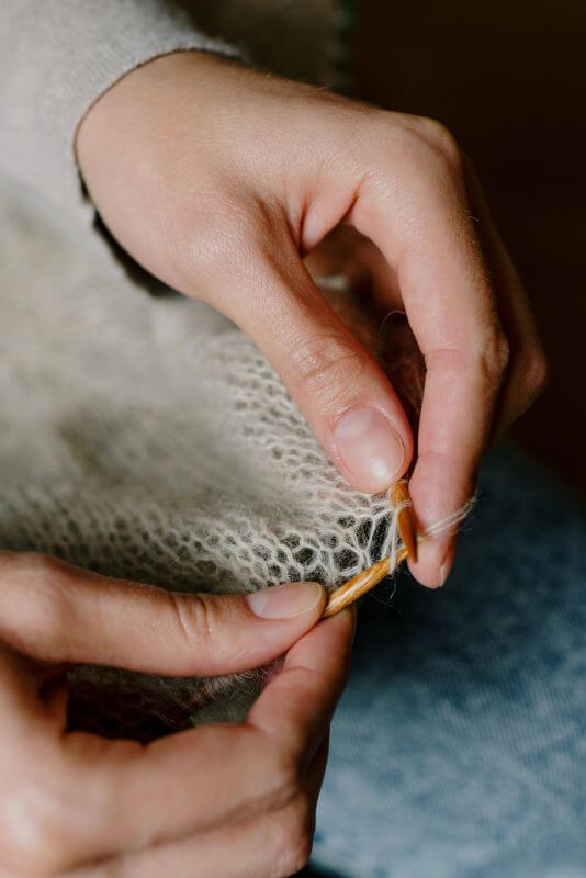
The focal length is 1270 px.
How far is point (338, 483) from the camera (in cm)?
28.7
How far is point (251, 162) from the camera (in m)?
0.291
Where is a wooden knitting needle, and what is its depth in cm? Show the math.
Position in the image: (384, 563)
Edges: (326, 618), (412, 504)
Apparent size = √((412 - 326)² + (618 - 504)²) = 143 px
Physical size ≈ 3.0 cm
Depth = focal length × physical size / apparent size = 1270 × 3.0 / 143 = 26.6 cm
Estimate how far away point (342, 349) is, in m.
0.279
